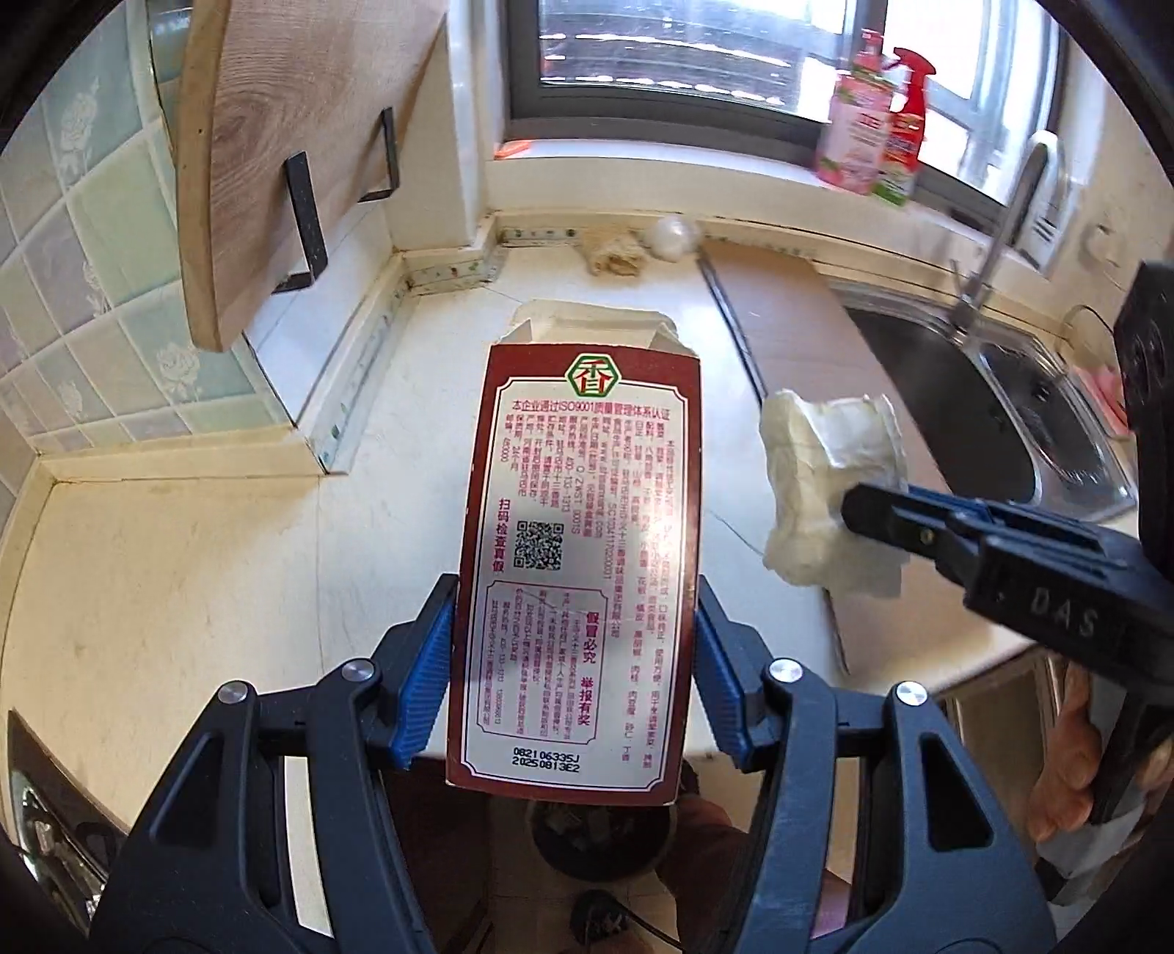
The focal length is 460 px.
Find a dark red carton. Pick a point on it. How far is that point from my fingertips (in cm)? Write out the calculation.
Where the fingertips would meet: pixel (577, 581), depth ≈ 13.1 cm
Dark red carton: pixel (579, 558), depth ≈ 10.3 cm
Forward = object depth − fingertip depth = 10.3 − 13.1 = -2.8 cm
Right of the fingertips ≈ 0.0 cm
Down from the fingertips ≈ -1.3 cm
Straight-line distance = √(forward² + right² + down²) = √((-2.8)² + 0.0² + (-1.3)²) = 3.1 cm
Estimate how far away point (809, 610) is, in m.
0.249
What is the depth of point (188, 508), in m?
0.283
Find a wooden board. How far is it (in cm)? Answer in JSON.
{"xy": [295, 145], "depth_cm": 16.3}
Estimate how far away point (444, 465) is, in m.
0.314
